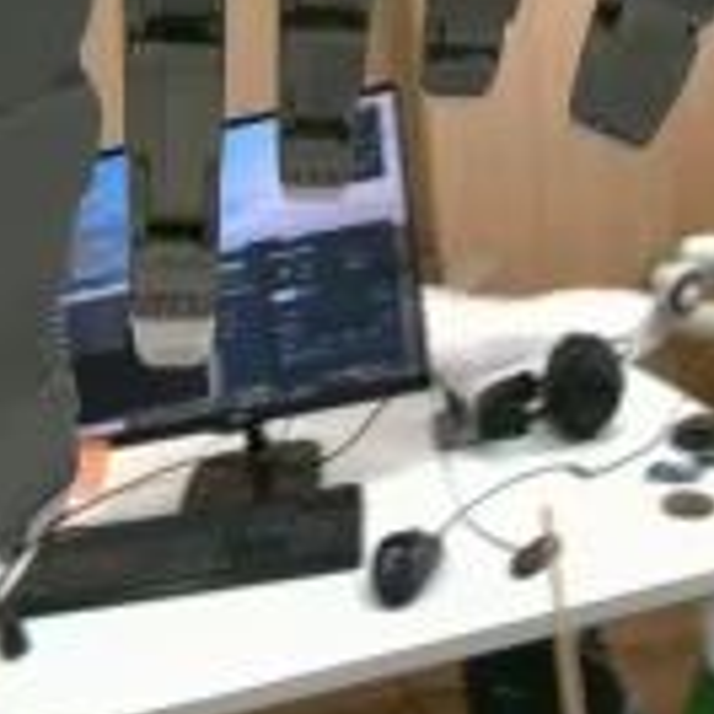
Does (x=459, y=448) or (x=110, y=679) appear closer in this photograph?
(x=110, y=679)

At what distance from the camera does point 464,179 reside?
2599 millimetres

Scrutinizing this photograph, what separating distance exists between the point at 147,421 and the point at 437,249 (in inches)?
67.86

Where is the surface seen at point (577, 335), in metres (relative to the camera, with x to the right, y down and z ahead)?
(0.308, -0.024, 1.060)

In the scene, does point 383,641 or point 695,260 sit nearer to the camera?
point 383,641

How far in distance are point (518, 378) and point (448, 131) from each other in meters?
1.57

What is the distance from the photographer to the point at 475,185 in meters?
2.61

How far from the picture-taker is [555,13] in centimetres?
255.7

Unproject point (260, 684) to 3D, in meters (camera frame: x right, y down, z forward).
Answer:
(-0.092, 0.232, 0.698)

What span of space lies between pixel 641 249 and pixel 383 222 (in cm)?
199.7

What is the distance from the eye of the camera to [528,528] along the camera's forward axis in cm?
85.2

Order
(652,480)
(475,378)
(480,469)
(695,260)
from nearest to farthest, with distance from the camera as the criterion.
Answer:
(652,480) < (480,469) < (475,378) < (695,260)

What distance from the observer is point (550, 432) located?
1061 mm

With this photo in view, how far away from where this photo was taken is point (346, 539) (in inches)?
34.31

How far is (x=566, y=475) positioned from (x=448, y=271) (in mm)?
1562

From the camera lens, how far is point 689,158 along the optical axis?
2740mm

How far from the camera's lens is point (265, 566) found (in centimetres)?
85.2

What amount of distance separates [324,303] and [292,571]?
303mm

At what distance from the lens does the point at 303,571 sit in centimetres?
84.9

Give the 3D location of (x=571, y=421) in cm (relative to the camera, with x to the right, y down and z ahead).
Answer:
(28.8, 6.4, 101.9)

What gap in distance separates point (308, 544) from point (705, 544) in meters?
0.42

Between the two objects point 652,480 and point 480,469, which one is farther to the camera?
point 480,469

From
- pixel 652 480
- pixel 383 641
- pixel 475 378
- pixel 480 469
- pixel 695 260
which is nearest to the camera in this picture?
pixel 383 641
